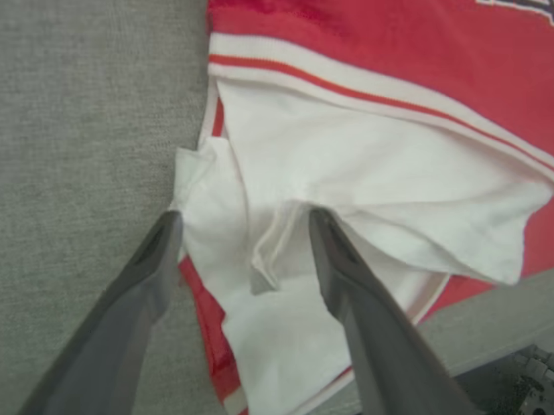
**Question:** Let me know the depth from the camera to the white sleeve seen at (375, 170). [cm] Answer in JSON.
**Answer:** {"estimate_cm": 13.2}

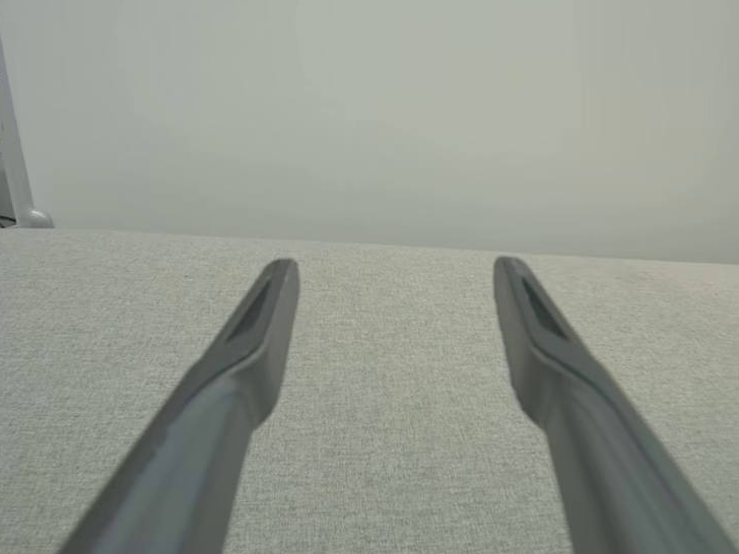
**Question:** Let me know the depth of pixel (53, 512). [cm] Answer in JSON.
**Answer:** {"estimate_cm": 22.1}

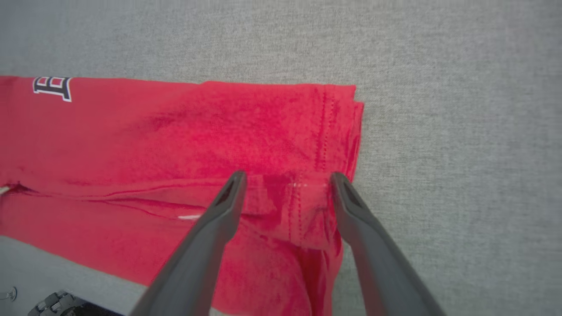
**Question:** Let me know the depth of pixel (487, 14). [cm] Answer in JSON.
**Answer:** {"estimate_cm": 11.8}

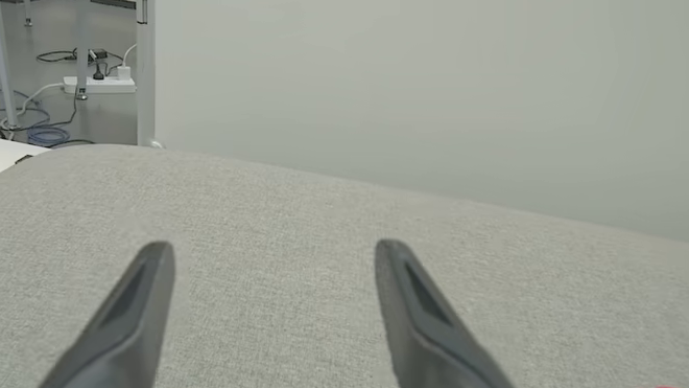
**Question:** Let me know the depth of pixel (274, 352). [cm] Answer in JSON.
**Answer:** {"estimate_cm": 27.9}

